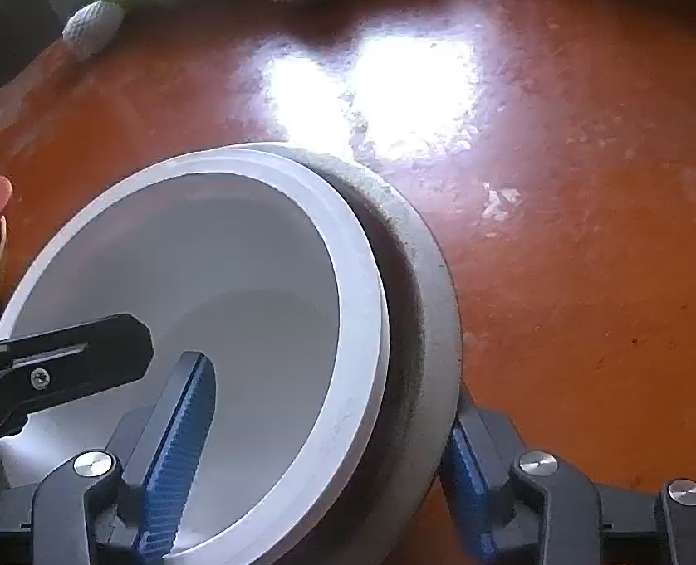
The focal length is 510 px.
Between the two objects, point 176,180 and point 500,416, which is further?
point 176,180

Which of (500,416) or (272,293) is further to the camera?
(272,293)

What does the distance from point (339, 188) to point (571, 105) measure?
0.519 feet

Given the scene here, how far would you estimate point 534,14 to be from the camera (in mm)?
274

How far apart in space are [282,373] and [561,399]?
3.24 inches

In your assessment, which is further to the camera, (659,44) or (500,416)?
(659,44)

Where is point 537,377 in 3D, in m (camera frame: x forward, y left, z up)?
(0.149, -0.058, -0.030)

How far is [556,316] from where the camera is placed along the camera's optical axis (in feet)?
0.520

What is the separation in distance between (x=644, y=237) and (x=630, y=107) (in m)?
0.082

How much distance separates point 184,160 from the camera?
0.130 meters

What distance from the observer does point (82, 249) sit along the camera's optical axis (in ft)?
0.436

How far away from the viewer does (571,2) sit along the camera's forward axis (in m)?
0.275

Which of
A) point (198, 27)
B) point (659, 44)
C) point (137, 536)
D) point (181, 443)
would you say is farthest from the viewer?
point (198, 27)

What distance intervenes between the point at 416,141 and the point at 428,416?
164 millimetres

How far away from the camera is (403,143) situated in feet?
0.751

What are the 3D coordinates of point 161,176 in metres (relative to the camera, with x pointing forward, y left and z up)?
(0.130, 0.050, 0.028)

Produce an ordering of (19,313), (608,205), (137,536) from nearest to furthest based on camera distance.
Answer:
(137,536) < (19,313) < (608,205)

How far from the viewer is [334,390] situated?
87 millimetres

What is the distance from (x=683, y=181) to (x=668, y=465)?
116mm

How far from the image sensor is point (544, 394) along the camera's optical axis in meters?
0.145

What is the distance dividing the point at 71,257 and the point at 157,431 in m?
0.071

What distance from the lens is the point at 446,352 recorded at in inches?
3.85

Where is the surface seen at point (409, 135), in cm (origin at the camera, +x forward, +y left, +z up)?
(23.1, -2.9, 6.8)
